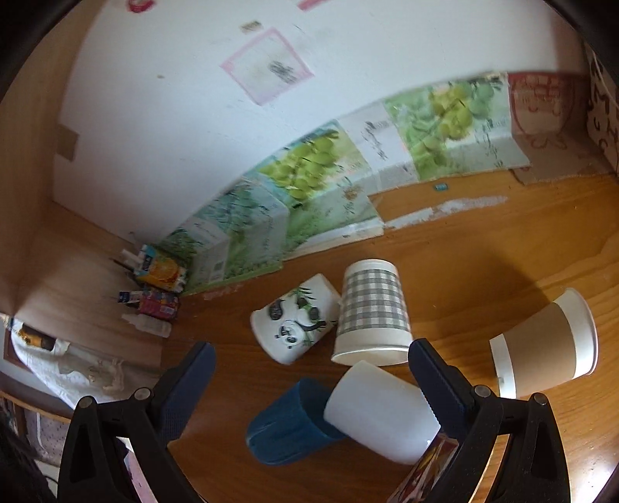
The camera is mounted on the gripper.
1. How far does the spot at pixel (x=158, y=222) sit from the blue cup seen at (x=288, y=421)? If it isn't there, say null.
18.1 inches
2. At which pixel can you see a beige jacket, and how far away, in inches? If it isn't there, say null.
null
3. Where in the image do you see a white cup, and how far from the camera (in inches)? If it isn't there, say null.
(x=380, y=411), 5.9 inches
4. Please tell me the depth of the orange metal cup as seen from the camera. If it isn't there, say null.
null
5. distance camera the panda cup
If it isn't there, say null.
8.8 inches
